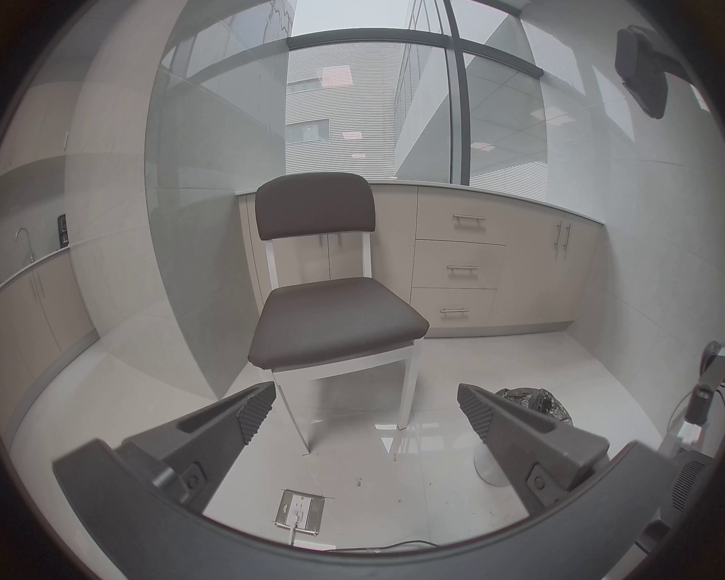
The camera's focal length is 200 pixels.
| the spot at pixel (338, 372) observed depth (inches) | 15.6 |
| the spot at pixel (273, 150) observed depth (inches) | 38.0 |
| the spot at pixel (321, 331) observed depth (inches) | 15.1 |
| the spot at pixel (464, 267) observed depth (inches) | 32.9 |
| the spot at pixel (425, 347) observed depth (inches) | 39.5 |
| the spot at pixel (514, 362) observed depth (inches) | 32.8 |
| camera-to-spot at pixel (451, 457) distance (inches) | 18.5 |
